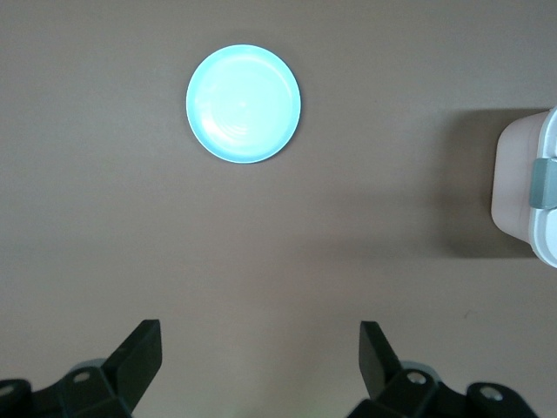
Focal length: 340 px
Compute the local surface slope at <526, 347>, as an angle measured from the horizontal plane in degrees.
0
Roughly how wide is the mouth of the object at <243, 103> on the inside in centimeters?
17
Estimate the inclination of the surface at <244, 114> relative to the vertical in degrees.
88
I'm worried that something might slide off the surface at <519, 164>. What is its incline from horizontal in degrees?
82
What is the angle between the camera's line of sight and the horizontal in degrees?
82
